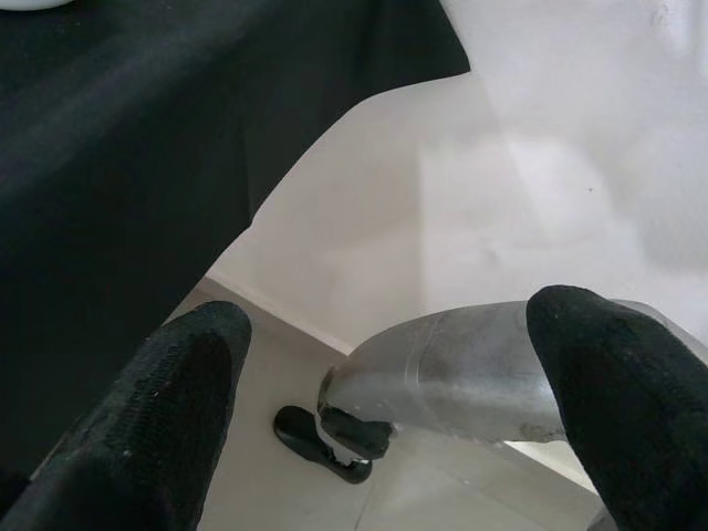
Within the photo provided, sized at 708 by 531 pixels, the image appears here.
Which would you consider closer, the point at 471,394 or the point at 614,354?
the point at 614,354

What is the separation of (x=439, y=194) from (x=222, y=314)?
1.330ft

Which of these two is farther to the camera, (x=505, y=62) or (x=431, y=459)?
(x=431, y=459)

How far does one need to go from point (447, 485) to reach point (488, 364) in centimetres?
64.5

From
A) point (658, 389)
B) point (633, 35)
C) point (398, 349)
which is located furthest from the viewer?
point (398, 349)

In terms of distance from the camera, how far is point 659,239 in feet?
1.36

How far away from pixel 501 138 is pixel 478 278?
0.20 meters

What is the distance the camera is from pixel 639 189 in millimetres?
385

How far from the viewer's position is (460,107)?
386 millimetres

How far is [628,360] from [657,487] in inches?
0.73

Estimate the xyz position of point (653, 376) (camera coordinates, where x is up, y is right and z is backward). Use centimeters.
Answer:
(-1.7, 4.4, -6.7)

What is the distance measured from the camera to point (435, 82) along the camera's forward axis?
37.5 centimetres

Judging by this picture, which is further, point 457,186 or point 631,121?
point 457,186

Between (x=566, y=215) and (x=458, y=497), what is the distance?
24.82 inches

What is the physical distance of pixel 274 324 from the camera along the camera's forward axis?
846 millimetres

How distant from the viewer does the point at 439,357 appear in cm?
34.4

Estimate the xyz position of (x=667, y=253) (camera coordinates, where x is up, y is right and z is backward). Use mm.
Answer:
(11, 296, -425)

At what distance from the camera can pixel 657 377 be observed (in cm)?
6.6

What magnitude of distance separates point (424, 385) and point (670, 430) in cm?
30.3

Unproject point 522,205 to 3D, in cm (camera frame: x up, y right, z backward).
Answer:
(5.9, 16.3, -44.2)

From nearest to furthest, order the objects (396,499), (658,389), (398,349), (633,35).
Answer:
(658,389) < (633,35) < (398,349) < (396,499)

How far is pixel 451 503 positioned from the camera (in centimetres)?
82.9

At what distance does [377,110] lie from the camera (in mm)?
416
